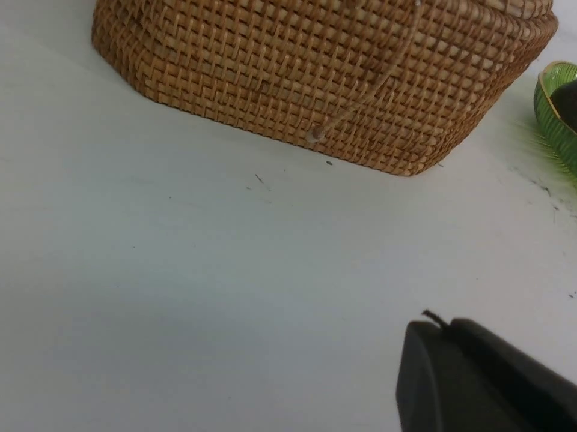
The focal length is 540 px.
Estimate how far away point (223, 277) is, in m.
0.260
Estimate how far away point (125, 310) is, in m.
0.226
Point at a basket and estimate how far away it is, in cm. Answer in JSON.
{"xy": [323, 78], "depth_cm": 31.6}
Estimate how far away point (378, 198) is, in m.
0.364
